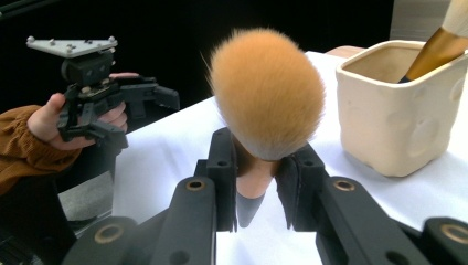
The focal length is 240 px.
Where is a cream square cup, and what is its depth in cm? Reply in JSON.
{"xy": [396, 116], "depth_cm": 19.5}
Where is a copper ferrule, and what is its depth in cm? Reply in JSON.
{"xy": [446, 46], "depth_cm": 18.4}
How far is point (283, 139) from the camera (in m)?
0.065
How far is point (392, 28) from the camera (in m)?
1.426
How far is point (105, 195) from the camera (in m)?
1.471
